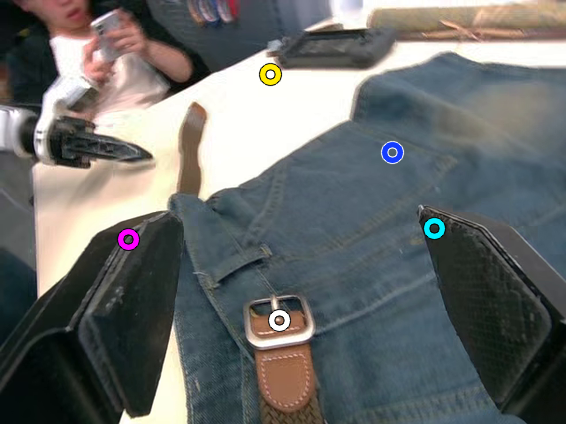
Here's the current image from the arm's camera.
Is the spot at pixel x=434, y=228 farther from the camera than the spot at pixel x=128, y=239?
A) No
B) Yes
B
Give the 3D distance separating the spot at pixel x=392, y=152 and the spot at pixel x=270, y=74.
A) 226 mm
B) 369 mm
B
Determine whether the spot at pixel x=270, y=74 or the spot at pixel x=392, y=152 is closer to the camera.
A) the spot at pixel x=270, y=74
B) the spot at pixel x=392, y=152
B
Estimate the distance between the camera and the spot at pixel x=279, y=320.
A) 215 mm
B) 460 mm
A
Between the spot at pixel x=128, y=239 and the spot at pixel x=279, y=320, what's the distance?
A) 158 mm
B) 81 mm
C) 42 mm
A
